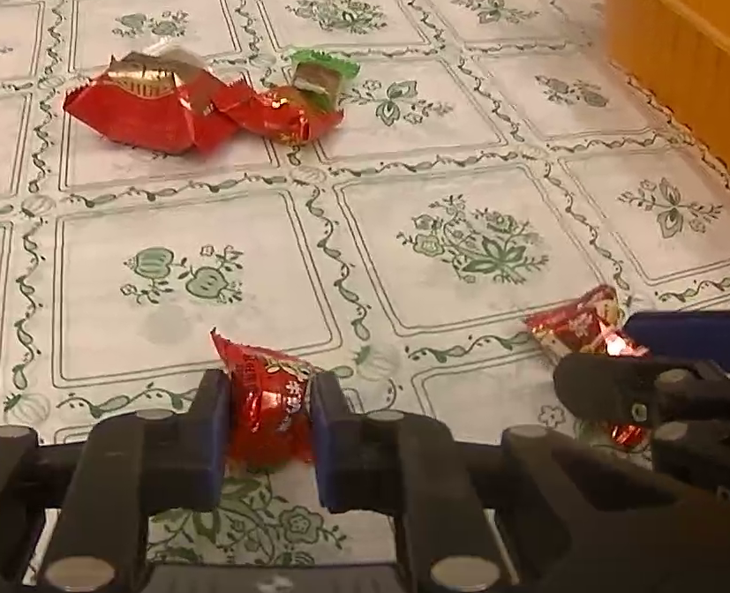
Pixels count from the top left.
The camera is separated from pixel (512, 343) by 20.4 centimetres.
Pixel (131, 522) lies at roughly 7.1 centimetres from the camera.
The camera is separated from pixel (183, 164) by 23.8 centimetres.
